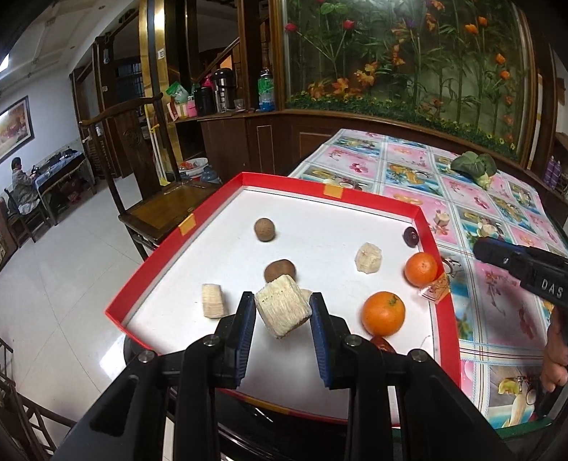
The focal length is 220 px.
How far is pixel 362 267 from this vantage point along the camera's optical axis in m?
0.195

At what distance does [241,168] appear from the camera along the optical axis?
157.1 cm

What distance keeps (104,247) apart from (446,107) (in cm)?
270.0

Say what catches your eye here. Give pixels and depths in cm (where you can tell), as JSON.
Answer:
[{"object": "wooden chair", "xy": [155, 209], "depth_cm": 85.1}, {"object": "clear wrapper", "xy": [435, 289]}, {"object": "peeled banana chunk", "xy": [368, 258], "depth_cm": 19.2}, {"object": "red-rimmed tray", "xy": [166, 264], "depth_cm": 18.7}, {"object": "dark date", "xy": [411, 236], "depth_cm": 22.7}]

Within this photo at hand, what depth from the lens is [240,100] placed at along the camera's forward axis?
1433 millimetres

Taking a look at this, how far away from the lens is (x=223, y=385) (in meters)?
0.060

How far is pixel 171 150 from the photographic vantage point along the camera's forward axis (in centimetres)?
100.0

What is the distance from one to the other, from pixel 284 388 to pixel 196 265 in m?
0.136

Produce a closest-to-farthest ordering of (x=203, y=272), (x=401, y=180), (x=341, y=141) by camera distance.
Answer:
(x=203, y=272) → (x=401, y=180) → (x=341, y=141)

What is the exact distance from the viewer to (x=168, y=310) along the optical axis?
0.156 metres

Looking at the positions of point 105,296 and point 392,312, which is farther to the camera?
point 105,296

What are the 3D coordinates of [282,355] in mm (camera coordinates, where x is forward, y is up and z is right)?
(134, -85, -1)

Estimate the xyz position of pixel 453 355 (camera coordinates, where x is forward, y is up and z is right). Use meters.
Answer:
(0.106, -0.089, 0.123)

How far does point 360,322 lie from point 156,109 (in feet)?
3.984

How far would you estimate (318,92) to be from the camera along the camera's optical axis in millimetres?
1241

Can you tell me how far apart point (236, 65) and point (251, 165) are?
0.827m

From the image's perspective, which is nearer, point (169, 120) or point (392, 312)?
point (392, 312)

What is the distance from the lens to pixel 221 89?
1.468m
